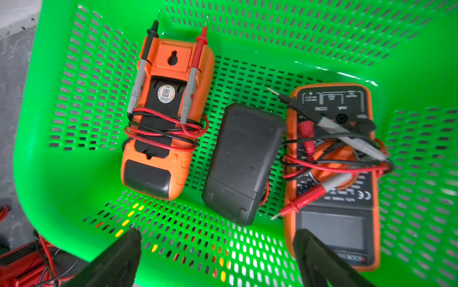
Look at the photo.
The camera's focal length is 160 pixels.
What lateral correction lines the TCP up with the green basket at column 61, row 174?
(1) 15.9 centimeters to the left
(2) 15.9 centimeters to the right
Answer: (1)
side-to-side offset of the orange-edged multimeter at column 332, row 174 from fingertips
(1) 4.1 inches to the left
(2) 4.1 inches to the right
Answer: (2)
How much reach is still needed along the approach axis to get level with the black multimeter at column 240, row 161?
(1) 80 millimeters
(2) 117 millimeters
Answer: (1)
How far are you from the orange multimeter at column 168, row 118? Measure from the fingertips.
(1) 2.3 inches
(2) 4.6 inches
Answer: (2)
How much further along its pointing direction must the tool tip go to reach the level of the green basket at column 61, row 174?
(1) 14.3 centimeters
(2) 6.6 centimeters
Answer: (2)
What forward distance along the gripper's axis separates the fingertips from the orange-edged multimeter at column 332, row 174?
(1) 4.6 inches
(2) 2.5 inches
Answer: (2)
